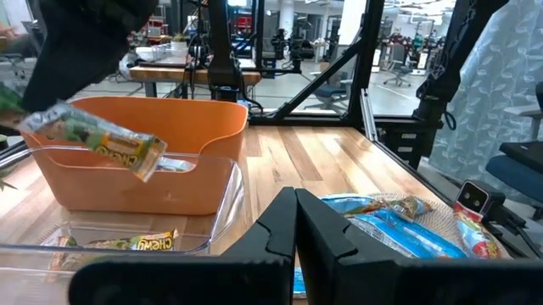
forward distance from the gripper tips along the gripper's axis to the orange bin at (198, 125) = 39.9 cm
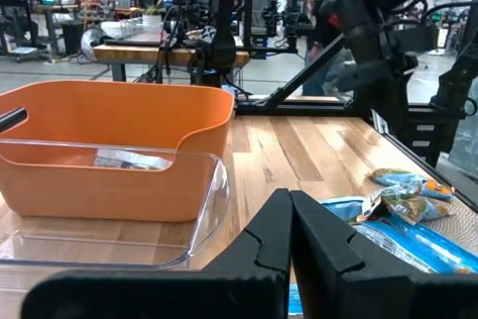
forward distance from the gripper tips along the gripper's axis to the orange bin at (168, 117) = 40.0 cm
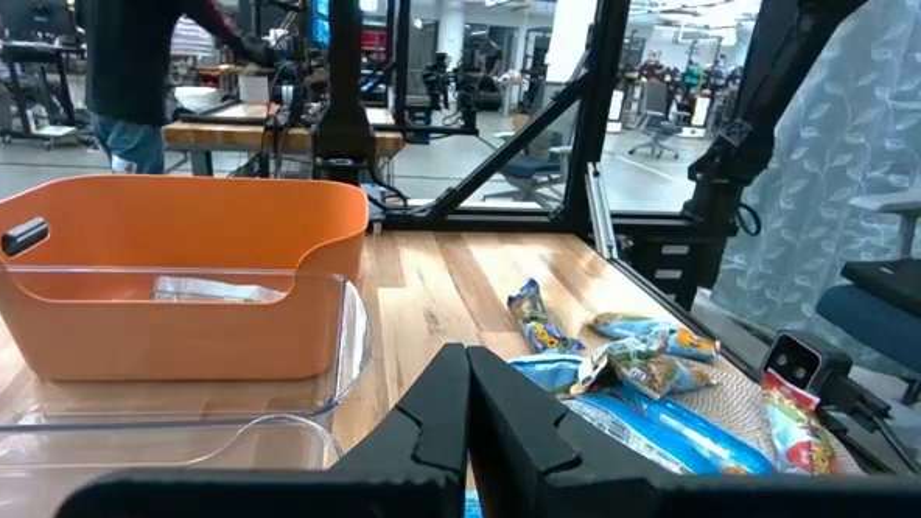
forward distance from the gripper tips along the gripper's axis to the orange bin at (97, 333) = 21.7 cm
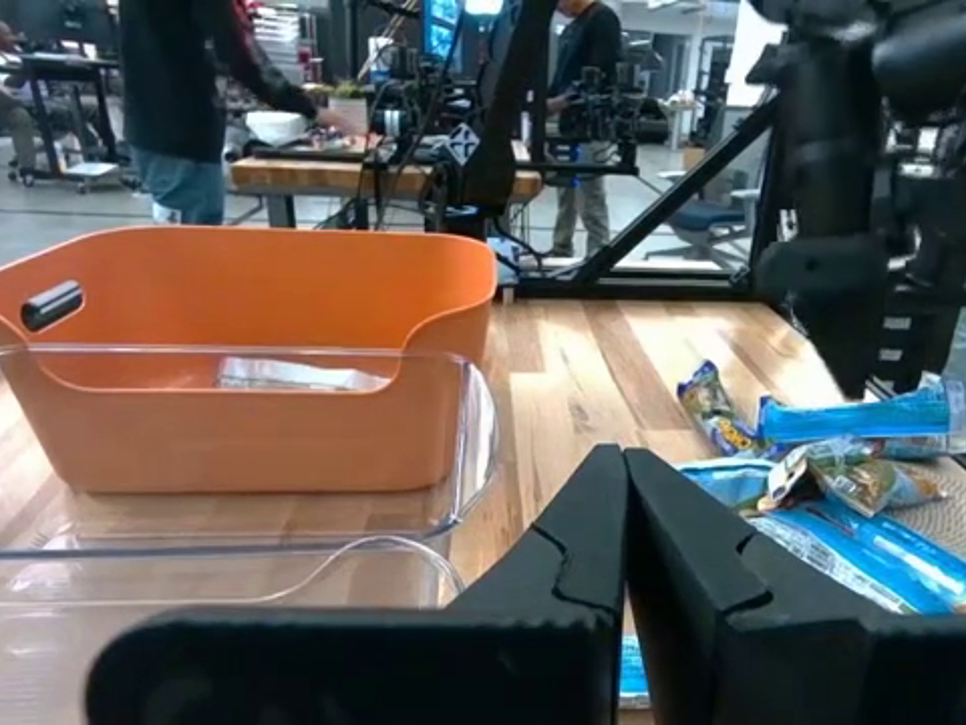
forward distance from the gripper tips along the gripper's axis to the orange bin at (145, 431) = 21.7 cm
